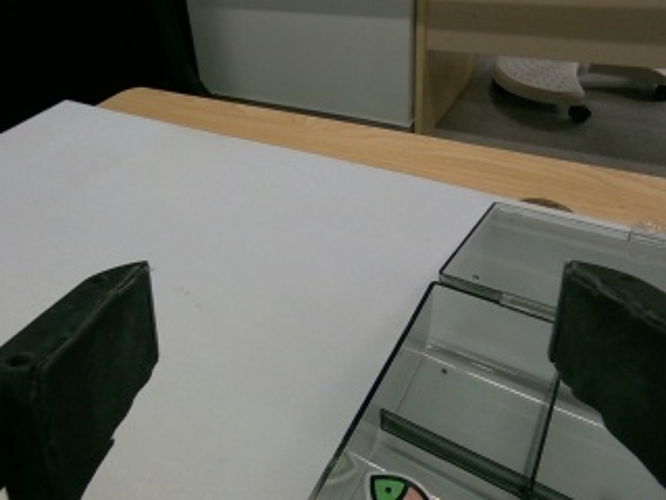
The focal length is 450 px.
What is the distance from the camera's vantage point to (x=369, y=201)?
1.111 feet

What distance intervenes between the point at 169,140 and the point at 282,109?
1.315 m

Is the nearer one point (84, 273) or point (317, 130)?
point (84, 273)

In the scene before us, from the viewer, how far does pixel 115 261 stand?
12.24 inches

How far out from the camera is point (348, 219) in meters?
0.324

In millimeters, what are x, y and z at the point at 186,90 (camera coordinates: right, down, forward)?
(-477, -517, 1443)

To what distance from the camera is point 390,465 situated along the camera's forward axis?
193 mm

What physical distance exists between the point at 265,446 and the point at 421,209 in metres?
0.194

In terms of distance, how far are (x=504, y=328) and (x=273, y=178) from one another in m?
0.226

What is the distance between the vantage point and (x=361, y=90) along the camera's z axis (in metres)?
1.505

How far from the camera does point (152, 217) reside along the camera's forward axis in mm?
346

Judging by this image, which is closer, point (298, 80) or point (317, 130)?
point (317, 130)

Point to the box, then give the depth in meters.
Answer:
(485, 365), 0.226 meters

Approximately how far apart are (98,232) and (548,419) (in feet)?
1.042

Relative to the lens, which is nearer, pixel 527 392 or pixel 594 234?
pixel 527 392

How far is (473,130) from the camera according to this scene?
1.615 metres

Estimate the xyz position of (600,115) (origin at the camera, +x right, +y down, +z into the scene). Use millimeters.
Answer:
(940, -473, 1626)

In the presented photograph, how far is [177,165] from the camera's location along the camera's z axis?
0.400 meters
